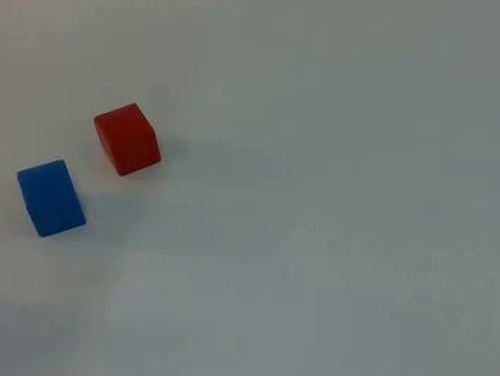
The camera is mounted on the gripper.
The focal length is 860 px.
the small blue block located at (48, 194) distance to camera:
496 mm.
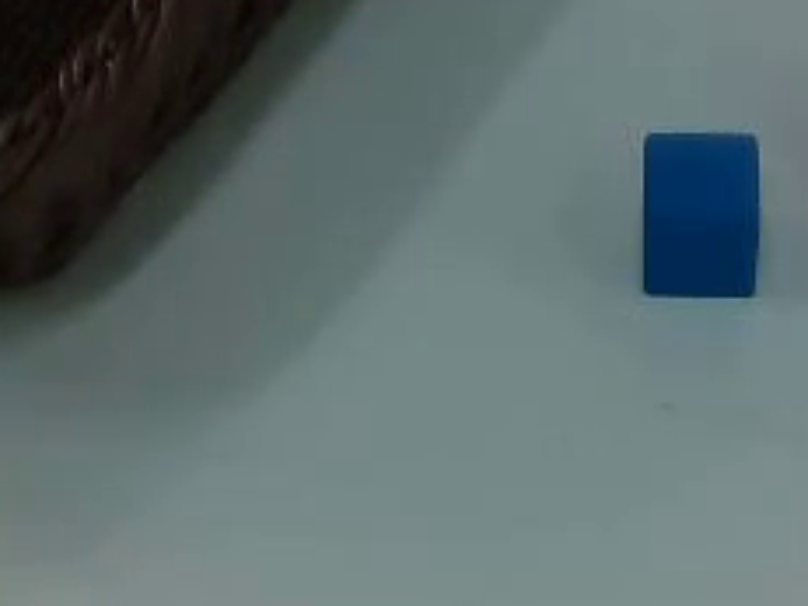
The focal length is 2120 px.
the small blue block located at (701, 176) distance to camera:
524 mm.
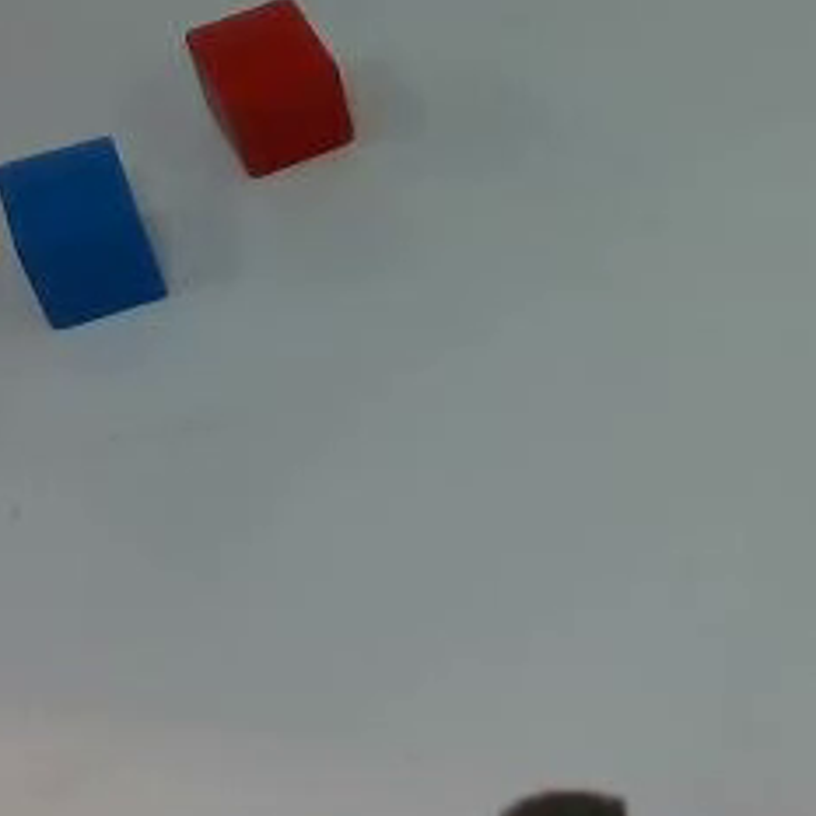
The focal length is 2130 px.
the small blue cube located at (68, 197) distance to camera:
499 mm.
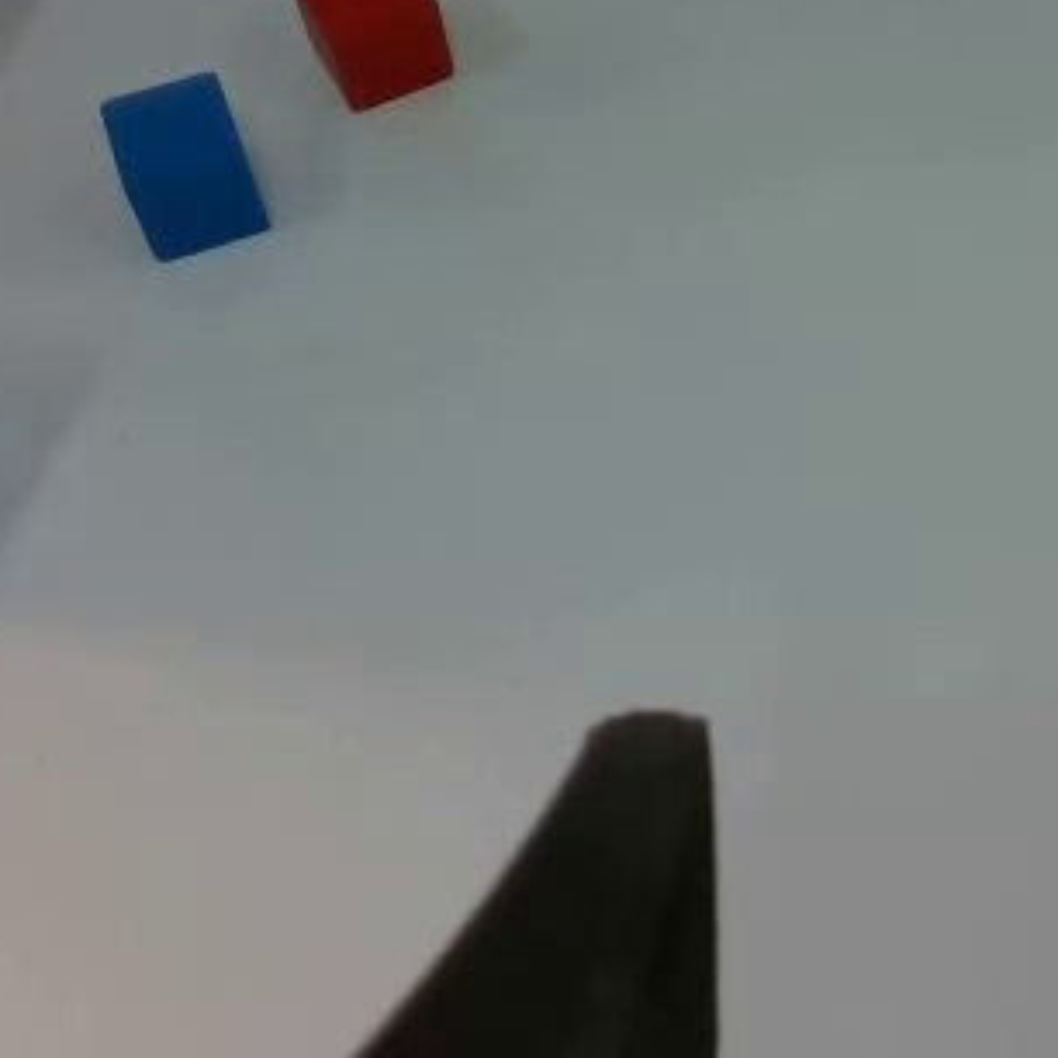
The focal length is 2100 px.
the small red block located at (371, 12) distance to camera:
527 mm.
